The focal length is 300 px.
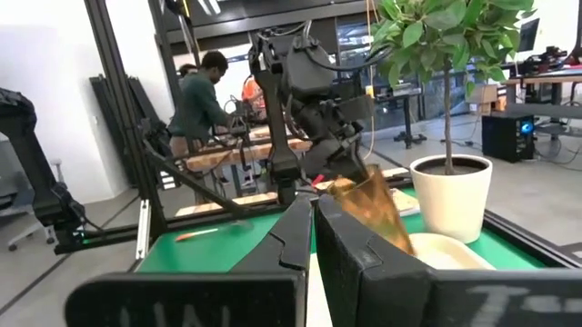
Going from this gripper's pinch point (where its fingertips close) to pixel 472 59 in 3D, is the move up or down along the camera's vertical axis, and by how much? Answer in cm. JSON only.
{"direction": "up", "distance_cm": 16.4}

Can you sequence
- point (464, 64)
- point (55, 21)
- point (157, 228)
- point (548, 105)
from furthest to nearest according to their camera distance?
point (55, 21) → point (548, 105) → point (157, 228) → point (464, 64)

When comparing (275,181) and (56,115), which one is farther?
(56,115)

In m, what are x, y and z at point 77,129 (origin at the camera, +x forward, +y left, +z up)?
(3.561, 2.559, 0.388)

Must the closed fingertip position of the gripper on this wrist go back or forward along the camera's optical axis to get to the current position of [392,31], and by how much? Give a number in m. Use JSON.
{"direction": "forward", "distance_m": 0.310}

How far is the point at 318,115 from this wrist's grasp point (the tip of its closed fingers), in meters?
0.323

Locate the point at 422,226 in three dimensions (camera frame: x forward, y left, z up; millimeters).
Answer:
(590, -266, -130)

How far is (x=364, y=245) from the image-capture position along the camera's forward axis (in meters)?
0.068

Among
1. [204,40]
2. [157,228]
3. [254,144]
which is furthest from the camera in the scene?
[204,40]

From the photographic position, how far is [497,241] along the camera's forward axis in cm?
50.4

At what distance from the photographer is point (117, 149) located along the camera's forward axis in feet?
13.074

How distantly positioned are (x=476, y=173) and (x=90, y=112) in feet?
13.788

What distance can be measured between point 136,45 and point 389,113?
143.09 inches

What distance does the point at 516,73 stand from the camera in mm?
3318

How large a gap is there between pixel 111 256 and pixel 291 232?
2954 mm

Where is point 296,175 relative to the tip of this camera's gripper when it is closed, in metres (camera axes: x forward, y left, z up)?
(0.676, -0.008, -0.019)

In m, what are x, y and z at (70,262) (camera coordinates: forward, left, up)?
(2.515, 1.872, -0.871)

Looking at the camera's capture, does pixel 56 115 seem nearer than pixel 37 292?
No

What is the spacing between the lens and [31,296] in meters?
2.117

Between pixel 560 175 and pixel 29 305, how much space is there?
4201 mm

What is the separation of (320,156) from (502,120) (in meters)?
3.395

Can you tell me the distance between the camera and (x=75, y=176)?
144.19 inches

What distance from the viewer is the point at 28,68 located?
3361mm

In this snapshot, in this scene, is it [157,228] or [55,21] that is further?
[55,21]

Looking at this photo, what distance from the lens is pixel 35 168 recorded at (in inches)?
27.92

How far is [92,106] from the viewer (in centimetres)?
364.4

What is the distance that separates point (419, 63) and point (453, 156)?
22.2cm
